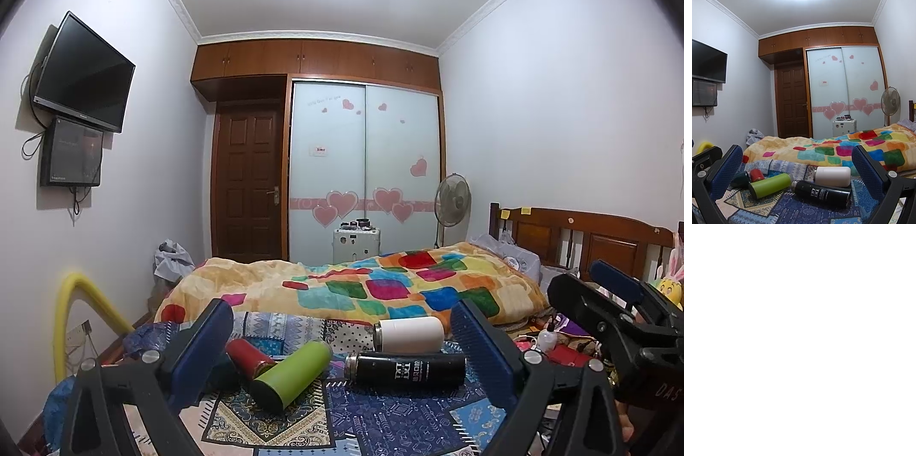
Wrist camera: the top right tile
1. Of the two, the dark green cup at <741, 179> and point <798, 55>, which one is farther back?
point <798, 55>
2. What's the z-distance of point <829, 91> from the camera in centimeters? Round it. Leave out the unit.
231
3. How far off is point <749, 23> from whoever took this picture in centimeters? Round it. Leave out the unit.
190
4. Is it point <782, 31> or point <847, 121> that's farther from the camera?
point <782, 31>
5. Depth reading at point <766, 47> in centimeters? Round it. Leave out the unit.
248
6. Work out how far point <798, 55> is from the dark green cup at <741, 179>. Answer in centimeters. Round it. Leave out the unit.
276
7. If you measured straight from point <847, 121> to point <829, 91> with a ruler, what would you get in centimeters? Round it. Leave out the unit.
68
